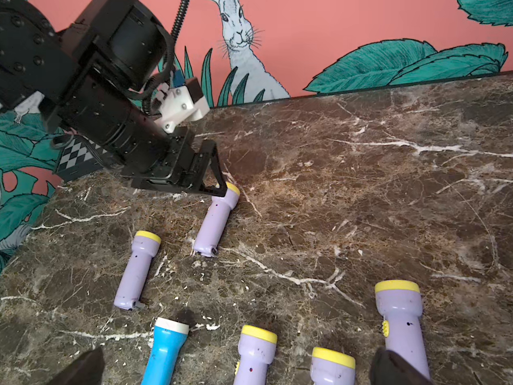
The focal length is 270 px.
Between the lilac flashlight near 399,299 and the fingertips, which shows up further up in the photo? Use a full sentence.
The lilac flashlight near 399,299 is further up in the photo.
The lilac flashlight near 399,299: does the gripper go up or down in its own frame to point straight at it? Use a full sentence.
In the tool frame, pointing straight at the lilac flashlight near 399,299 requires the gripper to move down.
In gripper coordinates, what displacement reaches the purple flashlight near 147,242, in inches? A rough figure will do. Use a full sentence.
The fingertips will meet the purple flashlight near 147,242 after a gripper-frame move of 6 in left, 7 in down and 13 in forward.
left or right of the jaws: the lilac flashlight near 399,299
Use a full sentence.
Horizontally, the lilac flashlight near 399,299 is offset from the gripper to the right.
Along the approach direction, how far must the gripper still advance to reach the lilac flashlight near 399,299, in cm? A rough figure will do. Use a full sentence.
In the pointing direction, the distance still to close between the jaws and the lilac flashlight near 399,299 is 16 cm.
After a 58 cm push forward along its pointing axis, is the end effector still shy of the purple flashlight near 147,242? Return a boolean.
False
